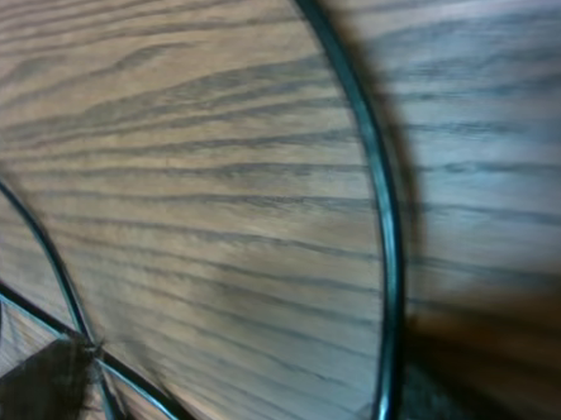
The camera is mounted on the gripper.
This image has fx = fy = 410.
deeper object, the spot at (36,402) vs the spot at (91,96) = The spot at (91,96).
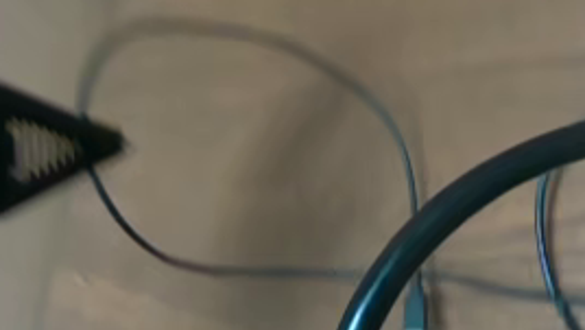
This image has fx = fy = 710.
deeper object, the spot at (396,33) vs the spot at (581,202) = The spot at (396,33).
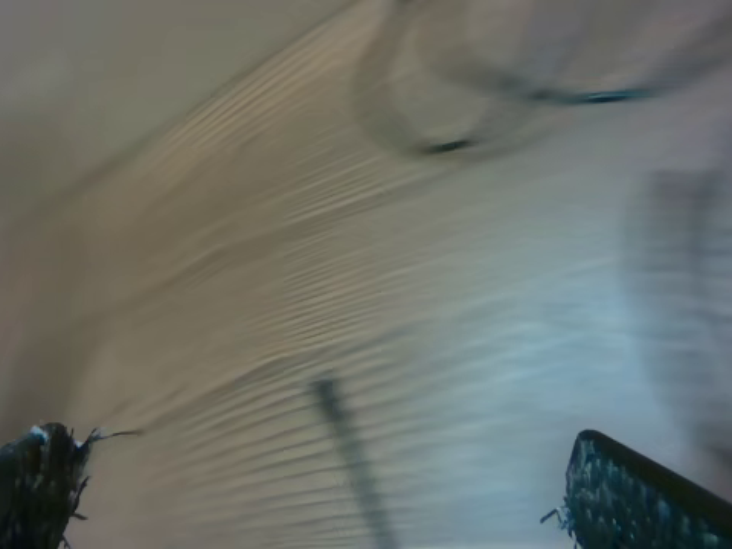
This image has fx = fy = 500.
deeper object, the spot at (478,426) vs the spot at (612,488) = The spot at (478,426).
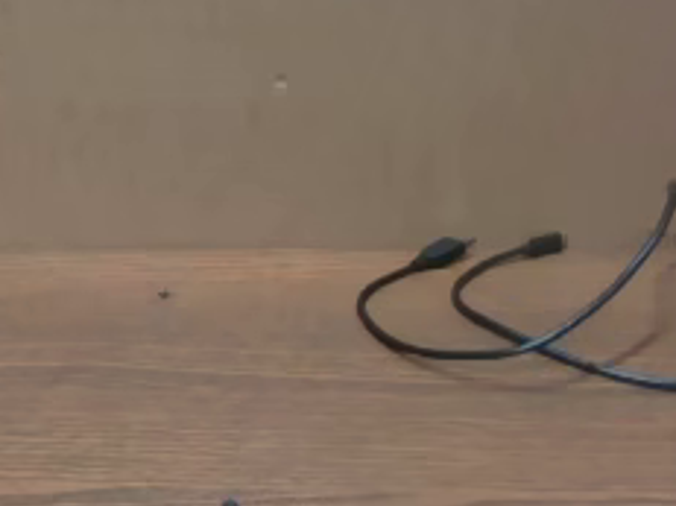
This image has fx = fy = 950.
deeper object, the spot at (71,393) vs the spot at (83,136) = The spot at (83,136).
